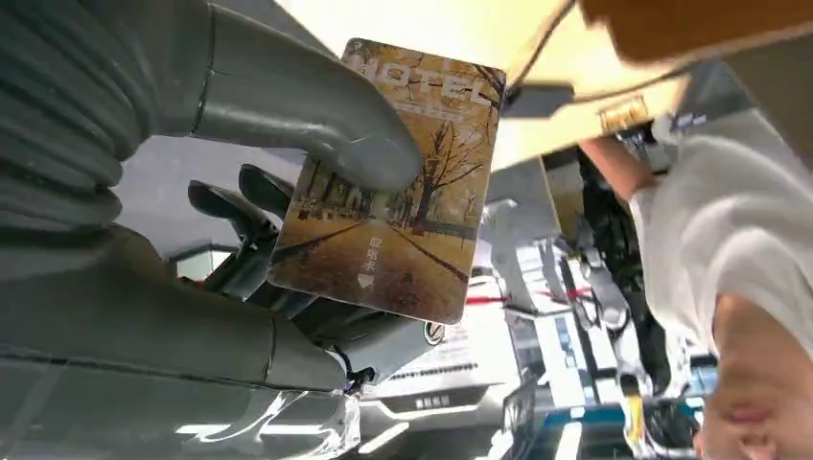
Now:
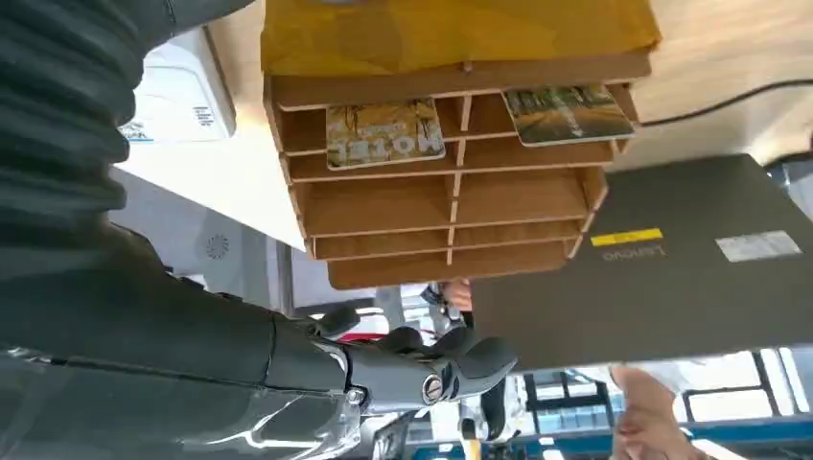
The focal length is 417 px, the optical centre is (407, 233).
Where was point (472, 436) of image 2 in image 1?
[634, 392]
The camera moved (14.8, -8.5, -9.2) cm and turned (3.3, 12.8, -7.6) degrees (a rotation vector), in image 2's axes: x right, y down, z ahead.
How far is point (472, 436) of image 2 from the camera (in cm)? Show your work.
In image 1: (634, 392)
Lens distortion: small
Corrected for the turn = (634, 392) rotated by (-3.3, -12.8, 7.6) degrees = (507, 427)
Parallax in x = 507 - 472 = 35 px
Pixels from centre = 507 - 407 = 100 px
Depth = (focal length * move right - pixels from centre * move ahead) / parallax = (417 * 14.8 - 100 * (-9.2)) / 35 = (6171.6 - (-920)) / 35 = 7091.6 / 35 = 202.6 cm
